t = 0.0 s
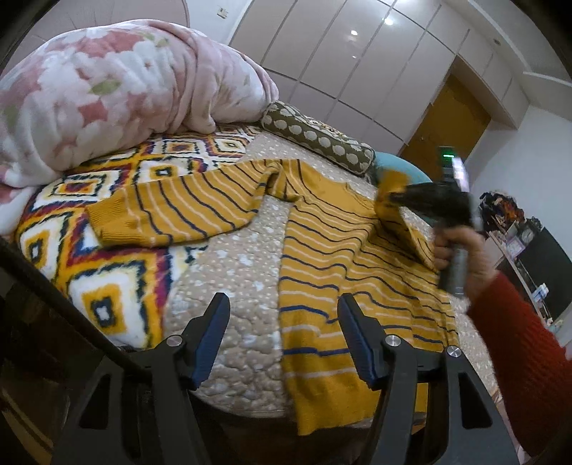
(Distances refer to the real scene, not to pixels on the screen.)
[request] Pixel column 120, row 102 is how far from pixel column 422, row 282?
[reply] 630 mm
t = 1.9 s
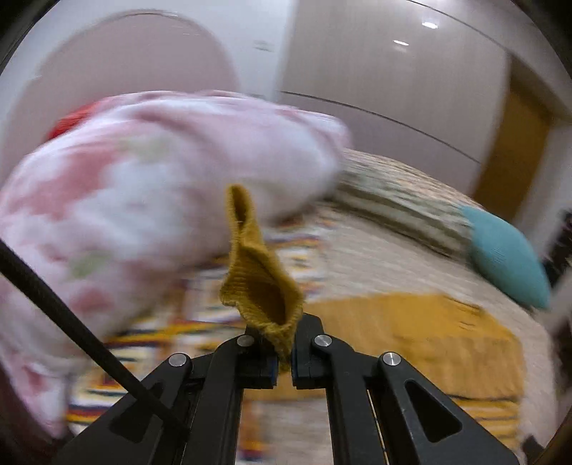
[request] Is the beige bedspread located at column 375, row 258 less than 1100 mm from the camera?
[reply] yep
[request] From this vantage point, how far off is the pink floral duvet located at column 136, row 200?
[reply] 206 mm
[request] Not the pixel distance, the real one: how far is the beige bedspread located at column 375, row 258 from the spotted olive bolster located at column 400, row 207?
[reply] 158 mm
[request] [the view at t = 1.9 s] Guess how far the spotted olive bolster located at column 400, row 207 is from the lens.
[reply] 499 mm
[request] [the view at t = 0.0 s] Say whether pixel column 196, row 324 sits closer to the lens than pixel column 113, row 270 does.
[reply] yep
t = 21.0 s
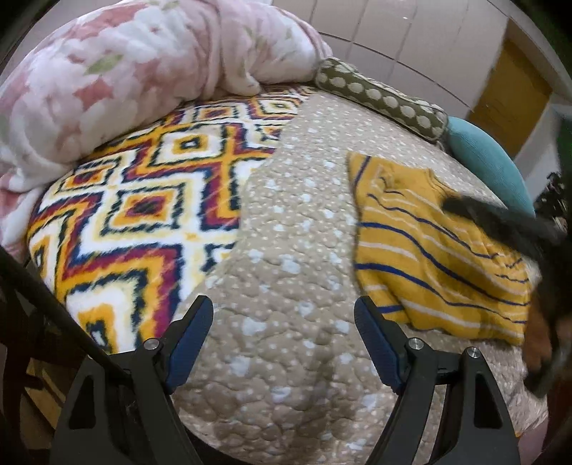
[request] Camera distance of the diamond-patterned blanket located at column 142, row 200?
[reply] 187 mm
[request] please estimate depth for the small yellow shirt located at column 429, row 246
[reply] 193 mm
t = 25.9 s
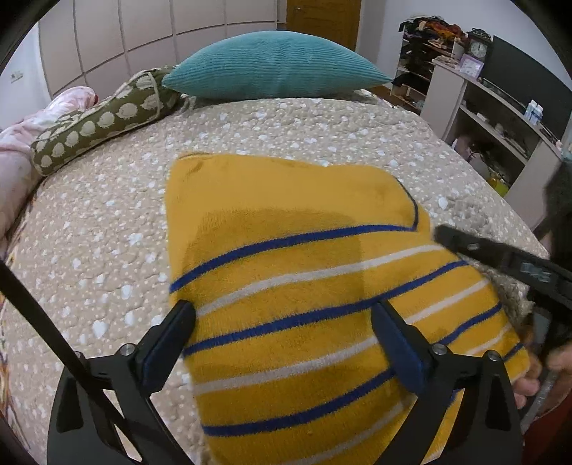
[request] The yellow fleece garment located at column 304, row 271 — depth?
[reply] 108 mm
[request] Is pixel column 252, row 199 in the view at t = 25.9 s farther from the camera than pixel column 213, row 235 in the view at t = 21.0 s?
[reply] nope
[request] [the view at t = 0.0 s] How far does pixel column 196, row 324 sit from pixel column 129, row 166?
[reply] 330 mm
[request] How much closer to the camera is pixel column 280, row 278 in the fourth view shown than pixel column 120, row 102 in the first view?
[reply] 111 mm
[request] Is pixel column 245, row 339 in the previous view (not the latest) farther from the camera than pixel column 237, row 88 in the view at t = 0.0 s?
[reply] nope
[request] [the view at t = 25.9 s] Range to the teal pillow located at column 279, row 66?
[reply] 298 mm
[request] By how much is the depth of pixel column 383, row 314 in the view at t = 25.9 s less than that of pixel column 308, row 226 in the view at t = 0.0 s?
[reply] 253 mm
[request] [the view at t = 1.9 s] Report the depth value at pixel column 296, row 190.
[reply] 405 mm
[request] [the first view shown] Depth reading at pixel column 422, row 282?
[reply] 379 mm
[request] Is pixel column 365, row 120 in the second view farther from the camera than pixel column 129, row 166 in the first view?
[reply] yep
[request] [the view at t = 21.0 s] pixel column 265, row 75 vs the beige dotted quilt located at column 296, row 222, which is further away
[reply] pixel column 265, row 75
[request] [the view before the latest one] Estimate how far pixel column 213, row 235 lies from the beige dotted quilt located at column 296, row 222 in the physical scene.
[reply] 78 mm
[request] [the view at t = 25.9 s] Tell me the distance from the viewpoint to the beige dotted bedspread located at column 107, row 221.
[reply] 203 mm
